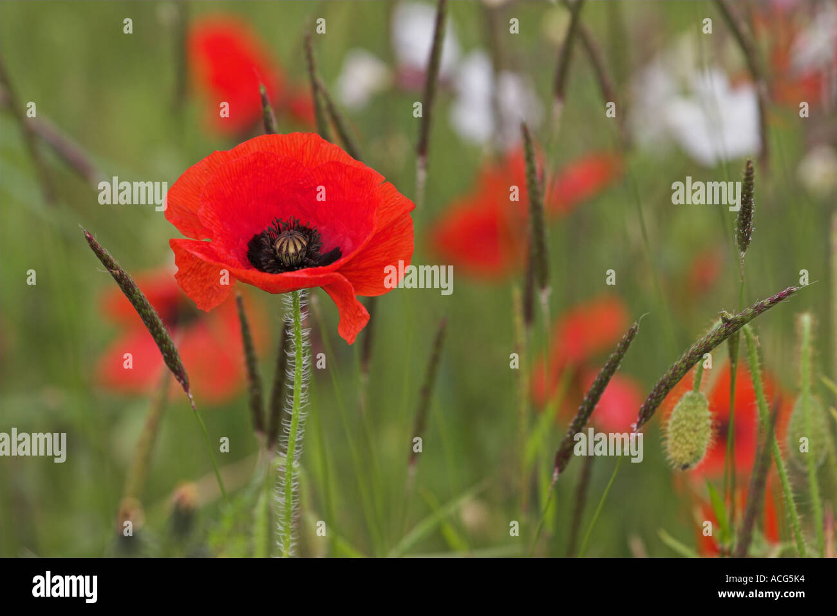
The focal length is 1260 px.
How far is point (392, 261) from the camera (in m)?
0.333
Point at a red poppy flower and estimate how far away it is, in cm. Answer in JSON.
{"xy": [290, 225], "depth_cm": 35.9}
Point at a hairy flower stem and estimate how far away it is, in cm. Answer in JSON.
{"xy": [292, 432], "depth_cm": 33.0}
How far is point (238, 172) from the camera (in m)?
0.336
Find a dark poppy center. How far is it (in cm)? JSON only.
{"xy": [289, 247], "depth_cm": 34.3}
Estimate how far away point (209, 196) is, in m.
0.334
